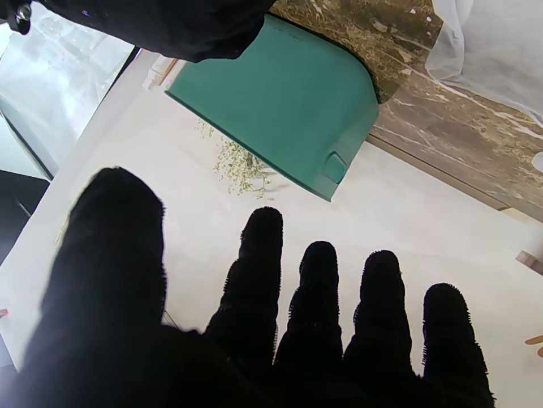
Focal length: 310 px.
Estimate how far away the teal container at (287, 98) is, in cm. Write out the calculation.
Actual span ≈ 14.2 cm
Edges: (246, 148), (316, 36)
Span in pixels = √((316 − 246)² + (148 − 36)²) = 132 px
Distance from the camera = focal length × actual span ÷ span in pixels = 310 × 14.2 ÷ 132 = 33.3 cm
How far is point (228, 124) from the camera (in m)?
0.343
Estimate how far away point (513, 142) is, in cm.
29.9
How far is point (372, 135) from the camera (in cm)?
59.7
